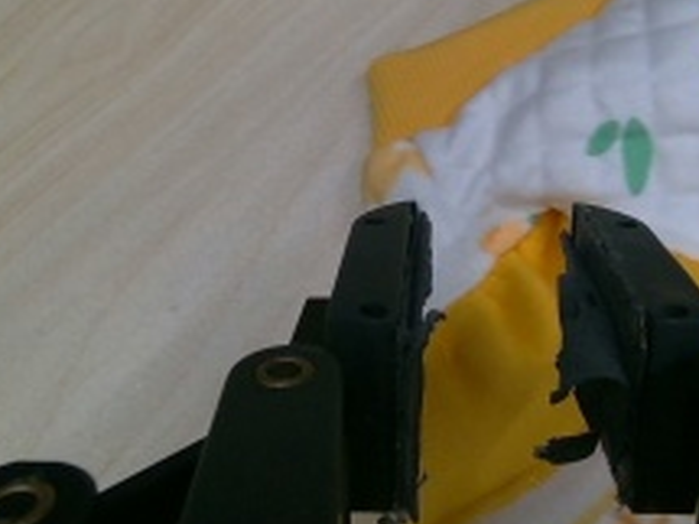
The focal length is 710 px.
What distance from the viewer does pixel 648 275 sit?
0.08 meters

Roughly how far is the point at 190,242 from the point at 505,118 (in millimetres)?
75

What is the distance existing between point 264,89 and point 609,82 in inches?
3.24

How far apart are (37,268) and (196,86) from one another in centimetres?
5.5

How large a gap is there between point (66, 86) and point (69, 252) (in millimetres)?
42

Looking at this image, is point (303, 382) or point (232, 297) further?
point (232, 297)

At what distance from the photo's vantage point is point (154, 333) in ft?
0.52

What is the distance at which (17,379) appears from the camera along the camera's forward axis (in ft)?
0.53

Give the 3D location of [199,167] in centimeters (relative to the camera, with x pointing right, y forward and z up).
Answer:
(-3.4, 16.8, 2.2)

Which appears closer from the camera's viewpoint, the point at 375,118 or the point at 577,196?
the point at 577,196

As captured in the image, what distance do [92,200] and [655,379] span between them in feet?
0.44

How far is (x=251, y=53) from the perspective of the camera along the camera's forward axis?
0.17m

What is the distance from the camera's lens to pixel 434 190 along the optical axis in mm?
139

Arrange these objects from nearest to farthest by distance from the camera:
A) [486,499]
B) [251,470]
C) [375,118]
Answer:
[251,470] → [486,499] → [375,118]

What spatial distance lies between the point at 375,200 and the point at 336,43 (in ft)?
0.16

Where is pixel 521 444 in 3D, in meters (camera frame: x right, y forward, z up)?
(0.030, 0.120, -0.031)

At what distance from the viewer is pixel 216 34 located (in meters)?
0.18

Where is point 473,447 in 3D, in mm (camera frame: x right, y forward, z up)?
(21, 121, -32)

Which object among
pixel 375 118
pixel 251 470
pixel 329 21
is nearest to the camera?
pixel 251 470

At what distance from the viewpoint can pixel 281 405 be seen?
0.07 metres

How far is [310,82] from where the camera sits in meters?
0.17

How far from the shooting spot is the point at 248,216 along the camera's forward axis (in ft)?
0.54

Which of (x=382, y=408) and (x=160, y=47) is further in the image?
(x=160, y=47)
